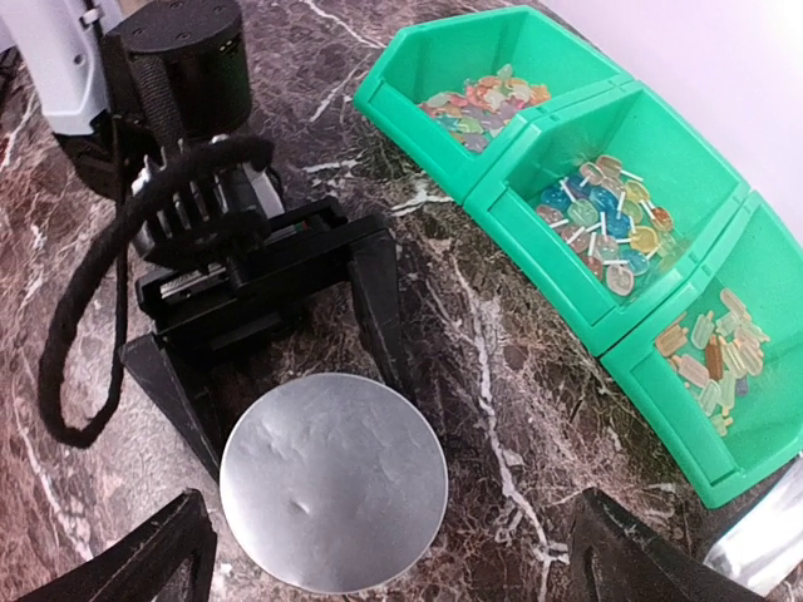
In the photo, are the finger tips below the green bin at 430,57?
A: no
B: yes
B: yes
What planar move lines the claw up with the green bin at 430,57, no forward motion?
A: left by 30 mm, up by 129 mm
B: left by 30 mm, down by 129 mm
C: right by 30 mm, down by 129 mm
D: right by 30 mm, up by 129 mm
D: right by 30 mm, up by 129 mm
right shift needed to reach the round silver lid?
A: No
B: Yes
A: No
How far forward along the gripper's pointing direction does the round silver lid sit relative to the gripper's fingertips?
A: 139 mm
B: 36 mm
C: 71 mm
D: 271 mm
B: 36 mm
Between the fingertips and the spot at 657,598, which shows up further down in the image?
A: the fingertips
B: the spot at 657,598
B: the spot at 657,598
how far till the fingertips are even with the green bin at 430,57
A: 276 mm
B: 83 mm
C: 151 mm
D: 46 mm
A: 276 mm
